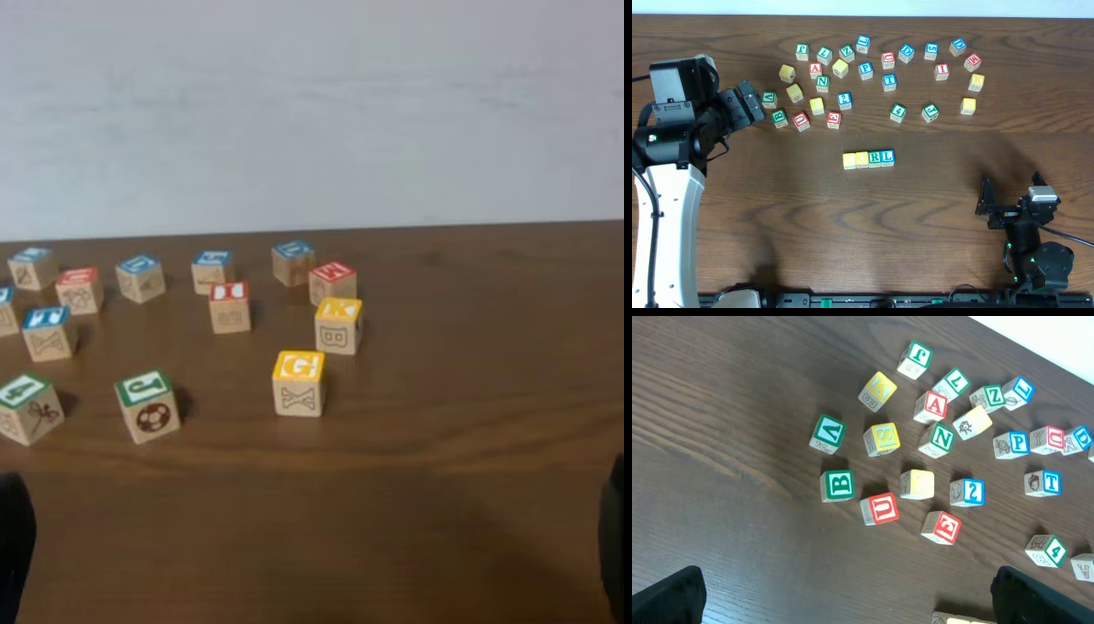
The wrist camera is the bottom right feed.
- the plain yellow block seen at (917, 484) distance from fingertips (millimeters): 261
